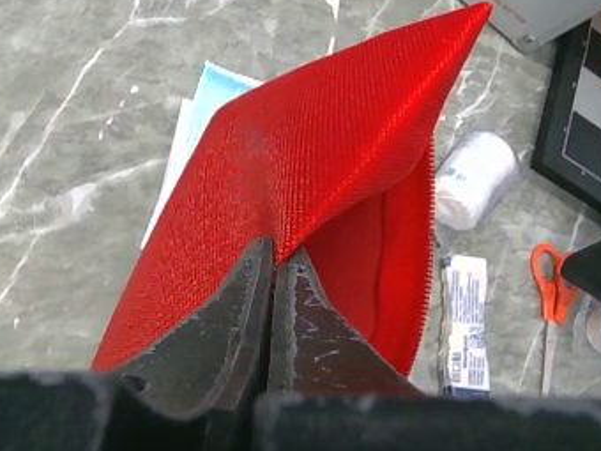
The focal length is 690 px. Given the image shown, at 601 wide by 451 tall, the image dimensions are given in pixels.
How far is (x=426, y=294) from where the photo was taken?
0.666 ft

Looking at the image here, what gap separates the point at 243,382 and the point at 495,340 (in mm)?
341

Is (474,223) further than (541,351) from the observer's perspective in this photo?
No

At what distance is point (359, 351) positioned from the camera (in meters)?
0.090

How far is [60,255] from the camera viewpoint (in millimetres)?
302

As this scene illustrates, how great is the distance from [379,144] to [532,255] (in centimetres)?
29.5

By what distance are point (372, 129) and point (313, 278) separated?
49 millimetres

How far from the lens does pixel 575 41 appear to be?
17.66 inches

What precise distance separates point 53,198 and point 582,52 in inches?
13.57

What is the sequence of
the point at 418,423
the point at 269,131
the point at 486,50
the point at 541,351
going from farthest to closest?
the point at 486,50 → the point at 541,351 → the point at 269,131 → the point at 418,423

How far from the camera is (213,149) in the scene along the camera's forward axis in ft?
0.647

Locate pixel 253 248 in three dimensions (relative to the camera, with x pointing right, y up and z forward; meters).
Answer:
(-0.009, -0.004, 0.139)

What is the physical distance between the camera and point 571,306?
425 mm

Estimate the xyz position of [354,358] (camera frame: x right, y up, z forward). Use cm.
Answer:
(0.7, -1.6, 8.8)

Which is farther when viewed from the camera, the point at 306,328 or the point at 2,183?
the point at 2,183

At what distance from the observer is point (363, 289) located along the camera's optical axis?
206mm

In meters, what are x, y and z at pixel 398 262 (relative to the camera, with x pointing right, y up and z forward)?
(0.029, -0.011, 0.207)

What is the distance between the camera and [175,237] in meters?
0.183

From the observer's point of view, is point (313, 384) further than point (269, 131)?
No

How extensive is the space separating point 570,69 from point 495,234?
12.5cm

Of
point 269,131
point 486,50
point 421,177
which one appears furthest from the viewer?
point 486,50

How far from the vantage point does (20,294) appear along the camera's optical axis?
0.292 meters

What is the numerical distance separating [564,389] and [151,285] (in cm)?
31.3
